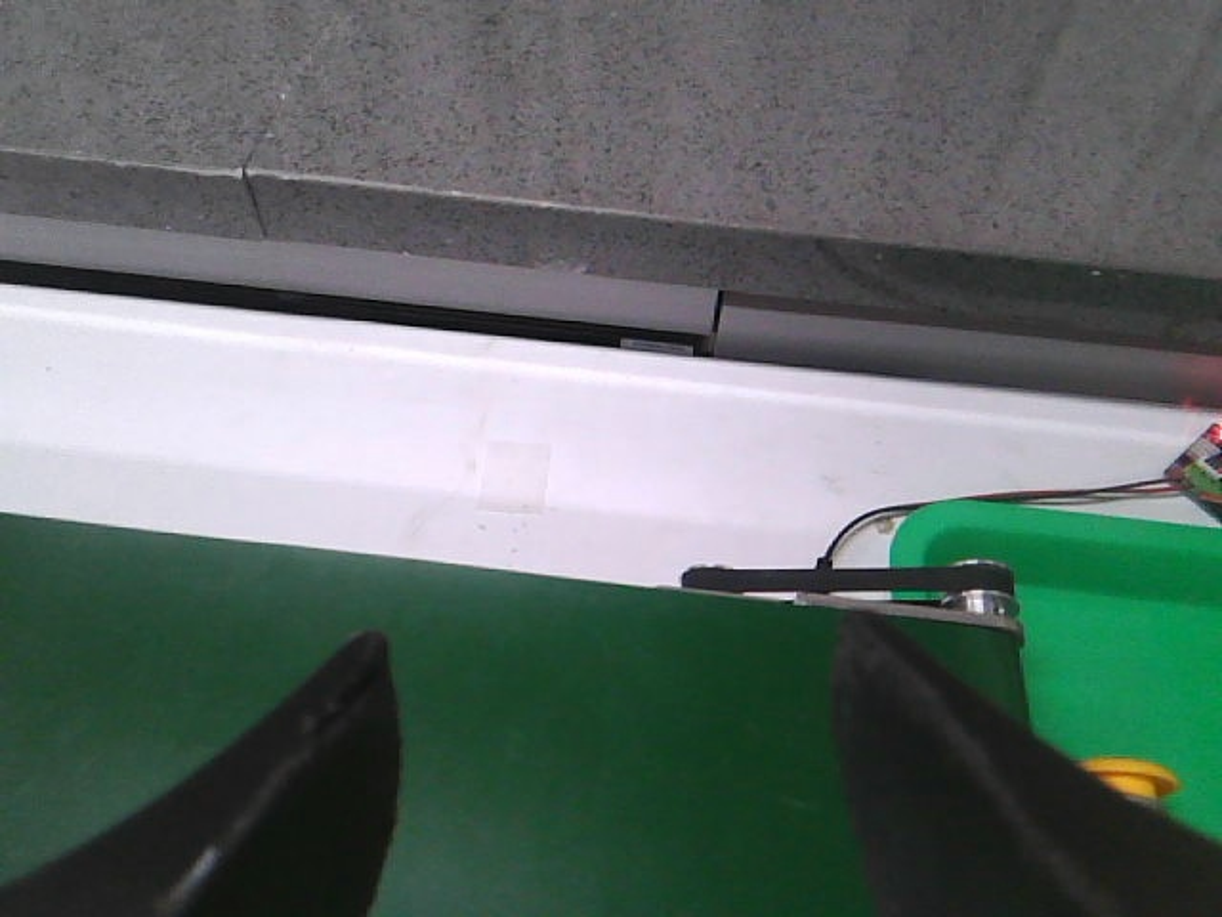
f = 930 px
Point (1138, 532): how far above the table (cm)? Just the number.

3.1

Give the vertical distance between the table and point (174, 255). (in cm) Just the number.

2.3

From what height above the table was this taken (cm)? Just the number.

35.6

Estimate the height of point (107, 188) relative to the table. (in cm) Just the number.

7.8

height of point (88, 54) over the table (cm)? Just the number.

9.5

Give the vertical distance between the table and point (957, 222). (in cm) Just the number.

9.3

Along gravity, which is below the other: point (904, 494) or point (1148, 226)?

point (904, 494)

